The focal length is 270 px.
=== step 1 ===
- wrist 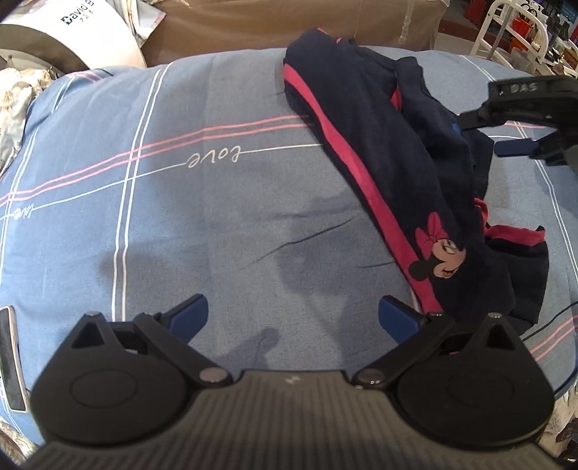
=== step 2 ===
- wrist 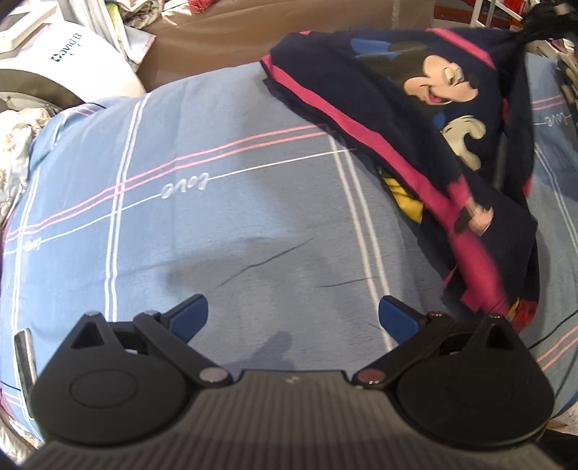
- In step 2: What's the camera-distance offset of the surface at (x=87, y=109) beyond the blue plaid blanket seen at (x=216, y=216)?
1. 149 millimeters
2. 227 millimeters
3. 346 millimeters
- 1
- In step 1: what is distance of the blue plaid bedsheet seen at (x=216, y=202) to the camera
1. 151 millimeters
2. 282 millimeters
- 2
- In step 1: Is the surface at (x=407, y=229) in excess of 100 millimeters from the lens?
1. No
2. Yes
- 2
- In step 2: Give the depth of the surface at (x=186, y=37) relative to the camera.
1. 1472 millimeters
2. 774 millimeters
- 2
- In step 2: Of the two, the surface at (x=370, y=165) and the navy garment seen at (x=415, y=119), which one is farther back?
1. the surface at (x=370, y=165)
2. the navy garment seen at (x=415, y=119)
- 1
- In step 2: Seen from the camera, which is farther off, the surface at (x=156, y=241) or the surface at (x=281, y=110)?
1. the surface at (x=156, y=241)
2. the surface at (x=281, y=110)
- 2
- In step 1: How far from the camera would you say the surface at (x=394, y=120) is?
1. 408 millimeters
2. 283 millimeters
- 2
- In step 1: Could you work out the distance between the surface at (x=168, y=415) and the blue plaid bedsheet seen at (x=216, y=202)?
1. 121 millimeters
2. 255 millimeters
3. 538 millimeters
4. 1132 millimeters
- 2
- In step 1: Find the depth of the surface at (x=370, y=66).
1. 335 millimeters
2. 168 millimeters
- 1
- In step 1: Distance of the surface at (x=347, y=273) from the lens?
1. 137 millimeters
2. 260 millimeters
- 2
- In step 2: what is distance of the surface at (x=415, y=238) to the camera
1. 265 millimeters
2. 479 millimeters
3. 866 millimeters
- 1
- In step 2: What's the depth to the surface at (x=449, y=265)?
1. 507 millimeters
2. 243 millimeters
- 2
